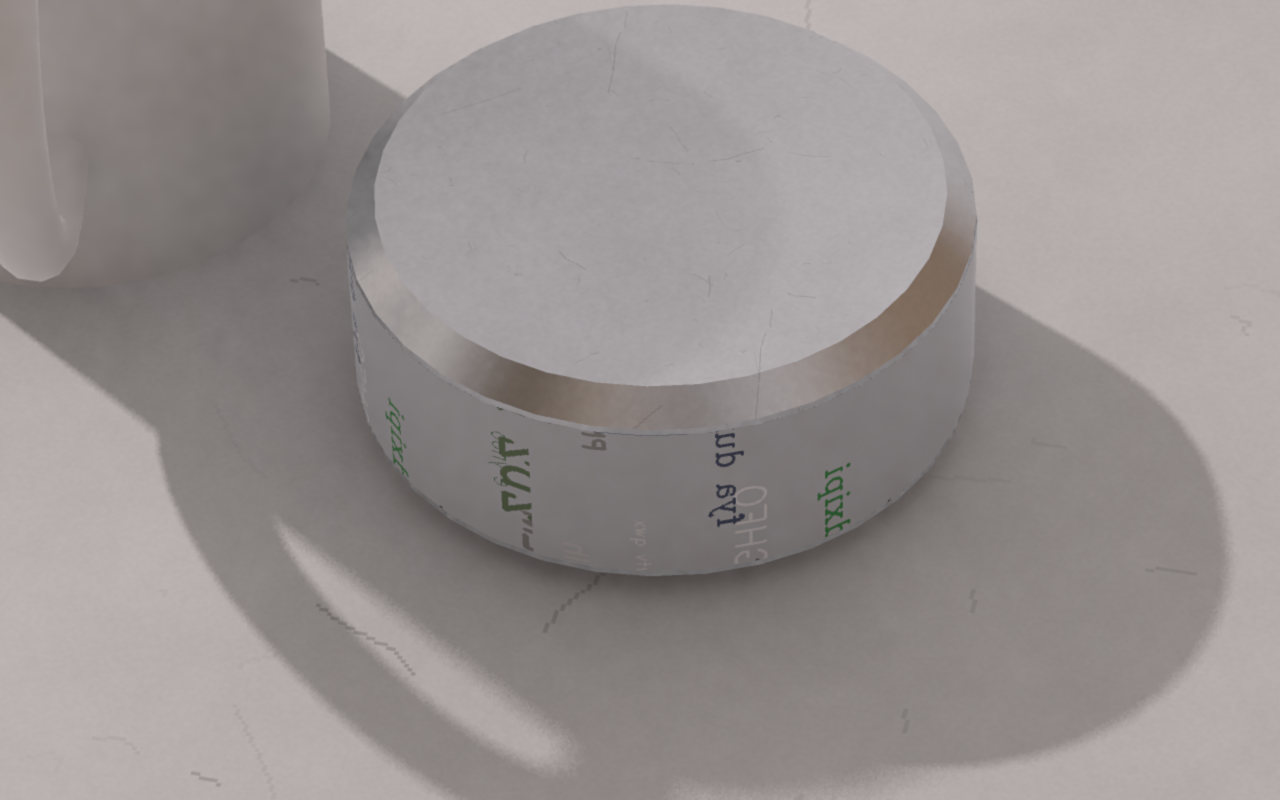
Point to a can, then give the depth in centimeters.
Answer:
(663, 289), 74.0 centimeters

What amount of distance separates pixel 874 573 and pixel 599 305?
5.3cm

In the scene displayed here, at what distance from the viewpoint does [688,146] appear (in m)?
0.761

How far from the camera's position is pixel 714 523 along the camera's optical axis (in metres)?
0.739

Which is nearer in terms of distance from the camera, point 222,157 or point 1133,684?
point 1133,684

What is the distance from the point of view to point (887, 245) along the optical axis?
745mm

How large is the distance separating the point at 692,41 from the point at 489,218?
45mm

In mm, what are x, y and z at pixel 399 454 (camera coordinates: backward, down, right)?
(-757, 7, -32)

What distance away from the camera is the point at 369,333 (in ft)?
2.462

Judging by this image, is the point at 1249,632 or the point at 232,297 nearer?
the point at 1249,632

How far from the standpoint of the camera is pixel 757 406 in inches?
28.66

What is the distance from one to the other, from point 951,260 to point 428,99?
0.077m

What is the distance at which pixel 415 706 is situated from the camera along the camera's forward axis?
735 mm

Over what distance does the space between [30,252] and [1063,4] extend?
174 millimetres

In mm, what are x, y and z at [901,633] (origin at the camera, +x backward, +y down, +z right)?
(-743, 31, 35)

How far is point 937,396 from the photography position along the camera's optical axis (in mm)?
752

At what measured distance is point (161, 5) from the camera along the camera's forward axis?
30.08 inches
